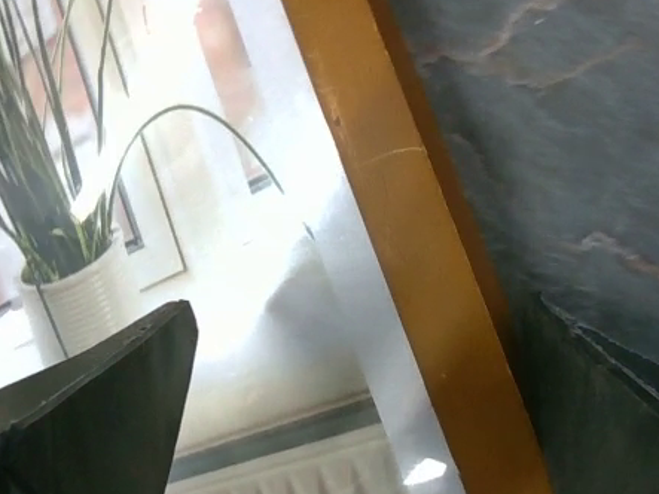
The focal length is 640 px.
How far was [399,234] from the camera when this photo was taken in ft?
0.484

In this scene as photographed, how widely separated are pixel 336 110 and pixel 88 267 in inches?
3.67

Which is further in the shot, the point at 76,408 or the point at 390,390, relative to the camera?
the point at 390,390

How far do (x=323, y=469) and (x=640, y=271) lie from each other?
0.299 feet

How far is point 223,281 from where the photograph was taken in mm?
175

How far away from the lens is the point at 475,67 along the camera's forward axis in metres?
0.153

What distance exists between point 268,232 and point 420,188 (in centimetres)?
4.4

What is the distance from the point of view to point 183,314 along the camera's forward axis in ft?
0.458

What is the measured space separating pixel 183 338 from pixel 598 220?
0.096m

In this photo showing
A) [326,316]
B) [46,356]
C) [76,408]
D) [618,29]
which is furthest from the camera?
[46,356]

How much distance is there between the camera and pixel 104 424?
0.323ft

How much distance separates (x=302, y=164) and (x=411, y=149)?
0.030 m

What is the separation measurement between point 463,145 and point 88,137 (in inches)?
4.32

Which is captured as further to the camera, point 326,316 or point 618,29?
point 326,316

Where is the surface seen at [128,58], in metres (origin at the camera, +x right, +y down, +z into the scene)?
(-0.056, -0.053, 0.184)

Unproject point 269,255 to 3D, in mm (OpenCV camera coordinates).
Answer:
(-15, 2, 168)

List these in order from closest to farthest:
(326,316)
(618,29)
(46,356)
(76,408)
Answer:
1. (76,408)
2. (618,29)
3. (326,316)
4. (46,356)

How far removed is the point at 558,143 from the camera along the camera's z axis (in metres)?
0.146

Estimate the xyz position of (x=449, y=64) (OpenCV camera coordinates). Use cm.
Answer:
(3.0, -4.5, 15.5)

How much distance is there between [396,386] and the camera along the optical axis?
15.4 centimetres

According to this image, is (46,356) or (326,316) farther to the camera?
(46,356)

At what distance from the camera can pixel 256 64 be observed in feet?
0.545

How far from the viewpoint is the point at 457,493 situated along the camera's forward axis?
15.0 cm
